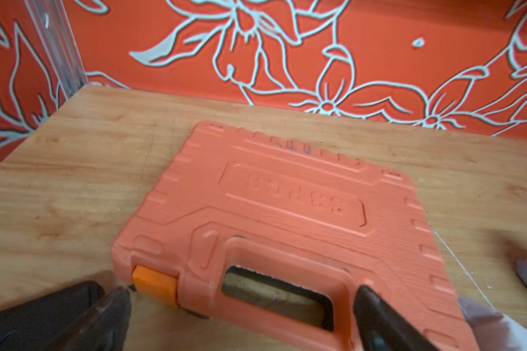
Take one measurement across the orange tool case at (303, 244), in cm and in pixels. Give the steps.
Physical size: about 25.8 cm
Opposite edges: (151, 191), (456, 298)
Size in pixels = sqrt((456 - 151)^2 + (298 - 191)^2) = 323 px
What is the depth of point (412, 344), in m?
0.065
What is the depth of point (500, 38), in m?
0.379
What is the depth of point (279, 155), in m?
0.257
